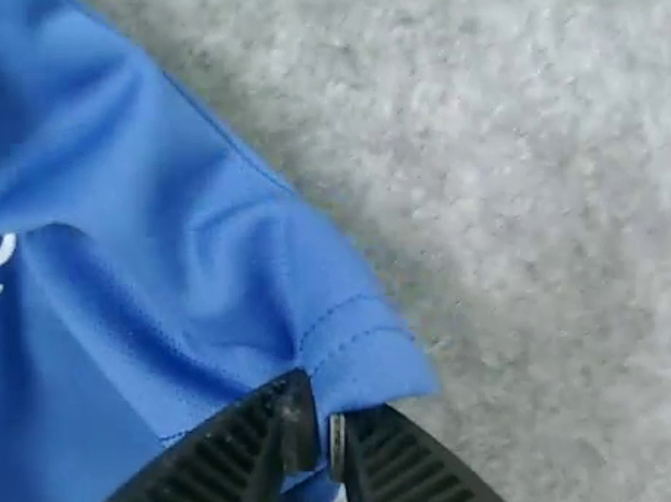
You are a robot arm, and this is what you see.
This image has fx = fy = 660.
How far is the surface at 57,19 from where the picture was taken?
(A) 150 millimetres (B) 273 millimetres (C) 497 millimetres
A
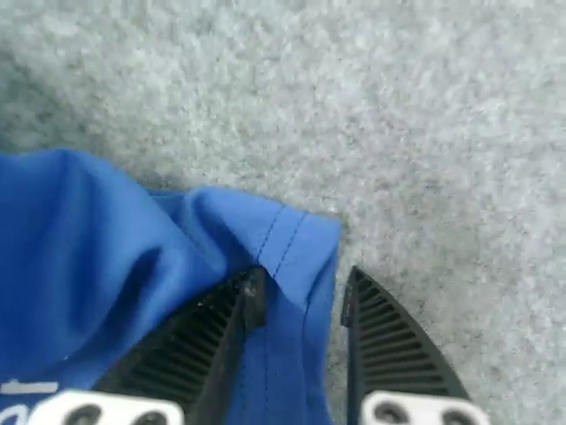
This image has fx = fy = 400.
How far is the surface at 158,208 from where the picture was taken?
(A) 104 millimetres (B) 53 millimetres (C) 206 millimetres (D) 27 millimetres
A
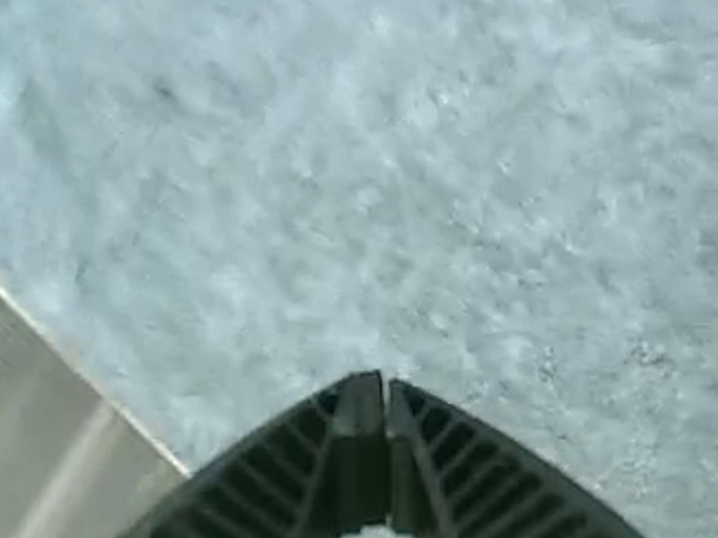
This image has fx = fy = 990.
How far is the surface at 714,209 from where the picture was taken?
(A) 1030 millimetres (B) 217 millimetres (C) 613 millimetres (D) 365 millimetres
B
